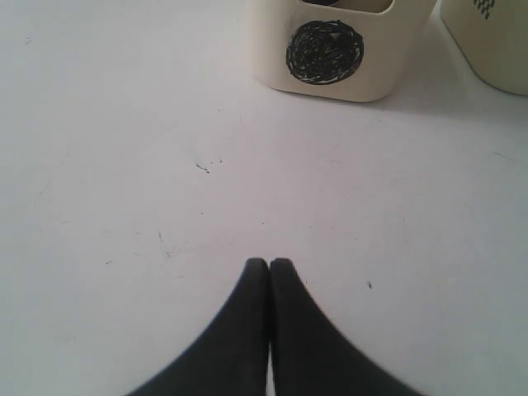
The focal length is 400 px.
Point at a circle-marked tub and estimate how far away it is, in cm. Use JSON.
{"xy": [388, 67], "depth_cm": 28.2}
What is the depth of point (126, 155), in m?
0.27
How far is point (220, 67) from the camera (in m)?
0.34
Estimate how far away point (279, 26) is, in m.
0.26
